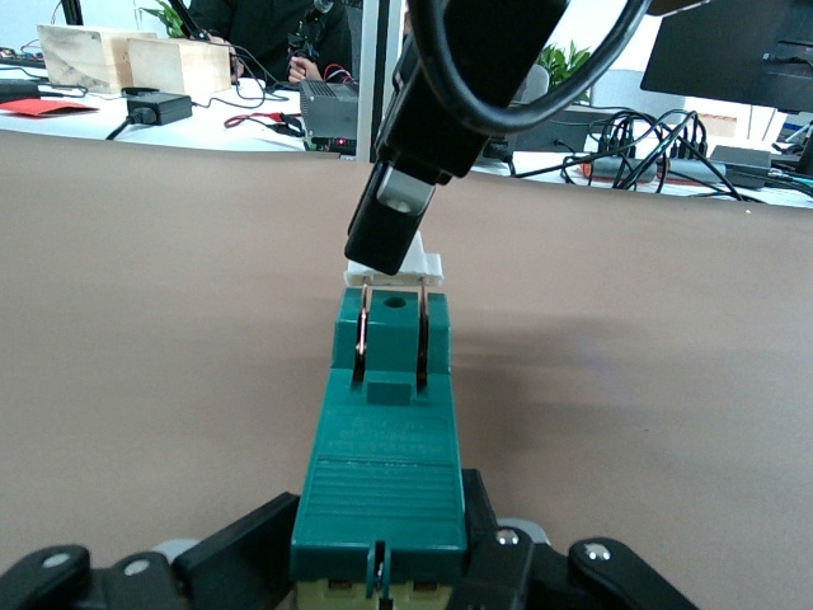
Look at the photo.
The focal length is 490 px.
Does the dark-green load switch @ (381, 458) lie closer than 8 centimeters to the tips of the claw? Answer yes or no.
Yes.

